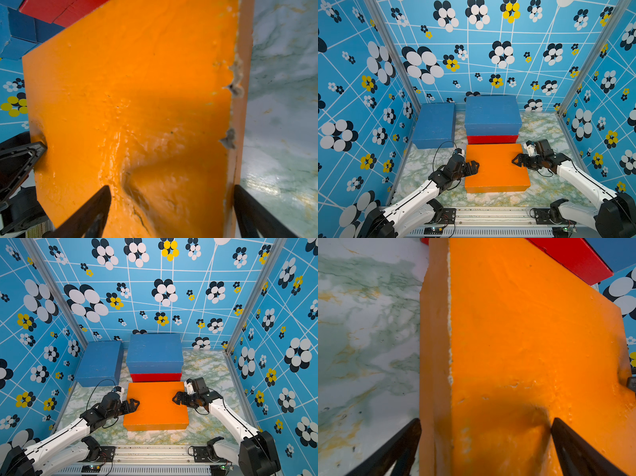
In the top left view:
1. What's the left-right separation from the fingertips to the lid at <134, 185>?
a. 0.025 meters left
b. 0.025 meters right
a
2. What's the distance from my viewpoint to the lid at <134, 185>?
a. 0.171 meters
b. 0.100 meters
b
